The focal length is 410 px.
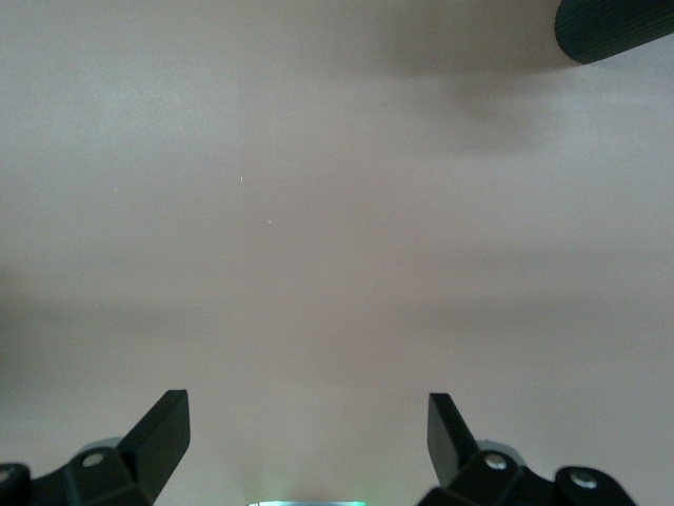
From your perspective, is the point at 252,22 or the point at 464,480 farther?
the point at 252,22

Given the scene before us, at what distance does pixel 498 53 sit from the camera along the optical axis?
1.689 ft

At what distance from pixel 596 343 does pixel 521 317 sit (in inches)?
4.84

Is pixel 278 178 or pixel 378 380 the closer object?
pixel 278 178

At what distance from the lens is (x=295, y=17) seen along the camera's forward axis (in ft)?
1.656

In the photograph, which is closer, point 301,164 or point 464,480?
point 464,480

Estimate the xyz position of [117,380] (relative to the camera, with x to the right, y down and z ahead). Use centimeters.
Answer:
(-33.7, 19.0, 61.3)

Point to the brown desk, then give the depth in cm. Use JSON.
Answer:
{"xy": [337, 211], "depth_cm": 55.8}

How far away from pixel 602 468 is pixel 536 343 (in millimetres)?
251

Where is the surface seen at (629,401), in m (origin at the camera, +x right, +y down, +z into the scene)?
(0.445, 0.225, 0.621)

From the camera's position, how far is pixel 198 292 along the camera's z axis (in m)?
0.583

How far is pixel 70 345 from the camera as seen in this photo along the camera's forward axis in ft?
1.969

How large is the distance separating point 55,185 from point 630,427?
0.919 meters

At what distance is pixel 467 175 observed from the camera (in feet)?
1.799

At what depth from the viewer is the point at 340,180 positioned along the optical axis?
0.549m

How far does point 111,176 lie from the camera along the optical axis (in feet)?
1.792

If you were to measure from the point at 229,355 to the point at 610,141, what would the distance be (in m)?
0.609

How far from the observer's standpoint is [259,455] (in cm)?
64.3
